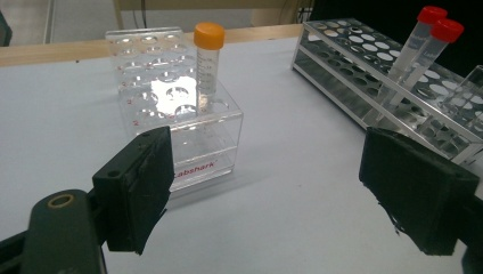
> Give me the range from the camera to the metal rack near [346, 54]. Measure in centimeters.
29.5 centimeters
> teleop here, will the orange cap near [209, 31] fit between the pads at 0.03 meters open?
Yes
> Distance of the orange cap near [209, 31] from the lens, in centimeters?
16.6 centimeters
